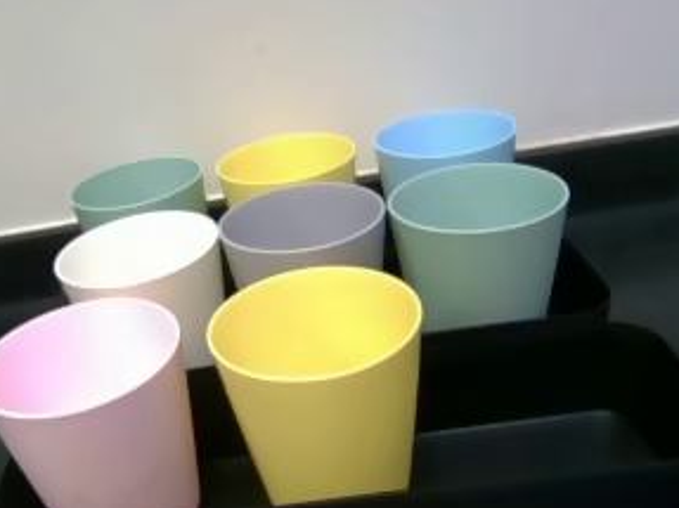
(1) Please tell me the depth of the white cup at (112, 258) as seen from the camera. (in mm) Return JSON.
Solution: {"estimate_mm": 357}
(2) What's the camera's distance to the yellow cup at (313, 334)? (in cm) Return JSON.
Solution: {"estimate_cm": 30.0}
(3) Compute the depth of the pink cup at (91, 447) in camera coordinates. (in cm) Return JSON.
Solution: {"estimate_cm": 25.5}
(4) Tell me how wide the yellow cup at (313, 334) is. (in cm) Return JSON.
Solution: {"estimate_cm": 6.3}
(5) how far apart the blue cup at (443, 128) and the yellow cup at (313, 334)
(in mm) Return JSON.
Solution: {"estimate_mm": 183}
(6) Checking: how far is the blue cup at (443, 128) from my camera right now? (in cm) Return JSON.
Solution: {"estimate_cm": 41.7}
